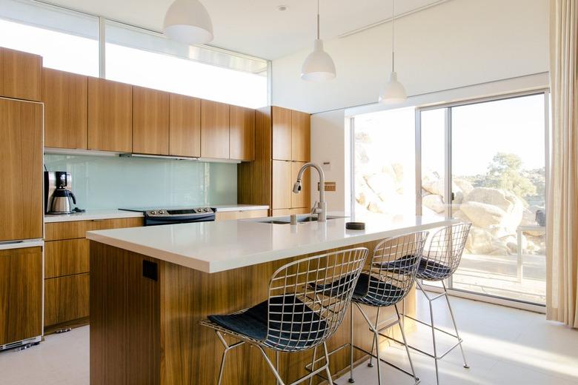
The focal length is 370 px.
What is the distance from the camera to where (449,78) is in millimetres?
3914

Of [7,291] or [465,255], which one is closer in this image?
[7,291]

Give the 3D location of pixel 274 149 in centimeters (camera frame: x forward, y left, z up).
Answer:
(475, 19, 55)

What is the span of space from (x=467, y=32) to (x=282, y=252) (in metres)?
3.53

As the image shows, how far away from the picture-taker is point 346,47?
4.86m

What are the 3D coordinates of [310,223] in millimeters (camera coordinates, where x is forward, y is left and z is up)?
(2426, -140, -203)

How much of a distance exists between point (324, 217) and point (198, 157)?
2.27 metres

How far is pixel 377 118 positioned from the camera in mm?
4898

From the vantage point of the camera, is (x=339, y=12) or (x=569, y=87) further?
(x=339, y=12)

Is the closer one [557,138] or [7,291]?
[7,291]

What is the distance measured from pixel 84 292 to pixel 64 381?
1037 mm

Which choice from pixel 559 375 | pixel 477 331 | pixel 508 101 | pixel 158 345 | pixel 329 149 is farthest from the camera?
pixel 329 149

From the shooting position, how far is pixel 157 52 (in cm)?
460

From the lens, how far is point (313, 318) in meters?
1.42

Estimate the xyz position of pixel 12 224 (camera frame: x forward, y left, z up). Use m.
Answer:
(2.63, 1.98, -0.23)

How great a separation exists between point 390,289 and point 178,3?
1.98m

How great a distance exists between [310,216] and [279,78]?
3523 mm

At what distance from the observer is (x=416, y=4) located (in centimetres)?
396

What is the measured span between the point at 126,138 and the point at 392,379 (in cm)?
318

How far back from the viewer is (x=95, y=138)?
3.48m

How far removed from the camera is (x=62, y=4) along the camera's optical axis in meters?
3.83

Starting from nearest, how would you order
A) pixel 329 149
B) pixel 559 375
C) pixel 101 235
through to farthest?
1. pixel 101 235
2. pixel 559 375
3. pixel 329 149

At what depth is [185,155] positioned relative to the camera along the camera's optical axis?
420 centimetres
